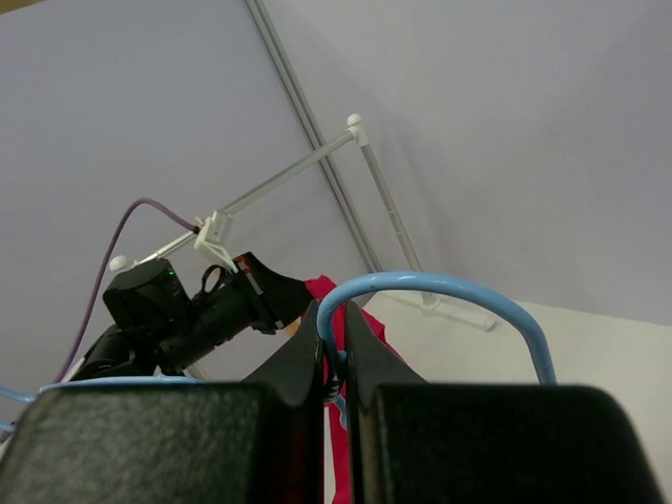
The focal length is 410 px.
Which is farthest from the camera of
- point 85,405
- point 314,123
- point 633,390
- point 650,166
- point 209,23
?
point 314,123

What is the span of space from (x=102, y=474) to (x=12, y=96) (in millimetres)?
913

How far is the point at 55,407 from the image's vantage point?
0.111ft

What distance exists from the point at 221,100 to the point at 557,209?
2.435 feet

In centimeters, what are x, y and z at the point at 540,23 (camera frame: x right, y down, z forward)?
(29.4, -34.2, 59.7)

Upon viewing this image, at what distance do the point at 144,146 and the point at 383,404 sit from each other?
0.924m

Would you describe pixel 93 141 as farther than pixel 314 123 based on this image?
No

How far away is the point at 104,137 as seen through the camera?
0.791 m

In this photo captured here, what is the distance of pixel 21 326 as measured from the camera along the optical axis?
746 mm

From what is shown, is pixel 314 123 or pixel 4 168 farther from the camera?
pixel 314 123

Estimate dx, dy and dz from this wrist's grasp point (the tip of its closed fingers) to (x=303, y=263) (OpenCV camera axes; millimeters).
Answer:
(-96, -2, 956)

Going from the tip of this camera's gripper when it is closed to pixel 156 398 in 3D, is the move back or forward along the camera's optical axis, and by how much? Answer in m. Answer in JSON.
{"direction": "back", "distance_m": 0.115}

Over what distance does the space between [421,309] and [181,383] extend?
106.6cm

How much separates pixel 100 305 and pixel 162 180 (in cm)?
28.1

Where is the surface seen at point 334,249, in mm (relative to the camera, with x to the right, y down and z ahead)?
(-17, -20, 1170)

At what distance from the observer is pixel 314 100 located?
3.274ft

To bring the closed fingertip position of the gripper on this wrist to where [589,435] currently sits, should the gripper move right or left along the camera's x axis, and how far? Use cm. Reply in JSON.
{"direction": "right", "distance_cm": 2.1}

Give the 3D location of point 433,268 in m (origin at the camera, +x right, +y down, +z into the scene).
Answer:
(0.249, 0.032, 1.102)

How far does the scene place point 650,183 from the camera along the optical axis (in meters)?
0.631

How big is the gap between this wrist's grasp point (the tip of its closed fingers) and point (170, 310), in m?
0.303

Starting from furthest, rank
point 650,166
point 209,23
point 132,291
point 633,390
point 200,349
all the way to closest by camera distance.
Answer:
point 209,23 → point 633,390 → point 650,166 → point 200,349 → point 132,291

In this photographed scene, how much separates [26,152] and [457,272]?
3.100ft

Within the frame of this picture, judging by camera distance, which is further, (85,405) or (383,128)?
(383,128)

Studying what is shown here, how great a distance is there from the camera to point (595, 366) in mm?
756

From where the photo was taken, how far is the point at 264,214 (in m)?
1.009

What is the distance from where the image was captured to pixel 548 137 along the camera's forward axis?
0.687 m

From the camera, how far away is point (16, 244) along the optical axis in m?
0.727
